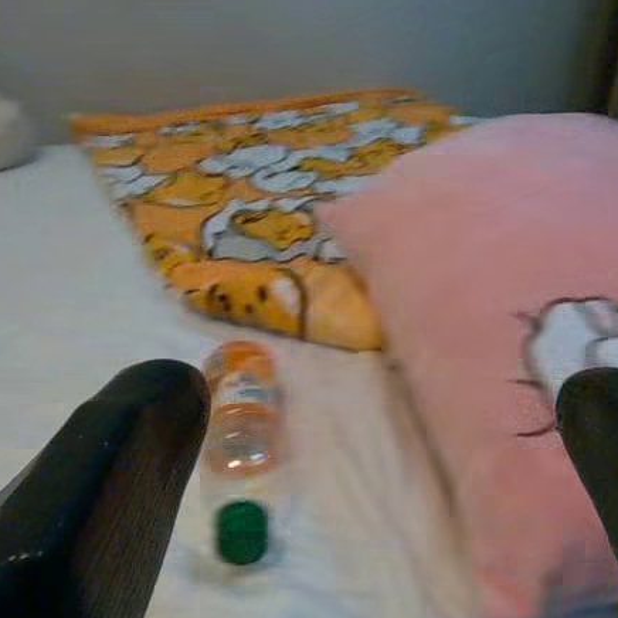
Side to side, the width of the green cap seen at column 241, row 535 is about 2.7 centimeters.
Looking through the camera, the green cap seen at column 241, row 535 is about 29.4 centimeters away.
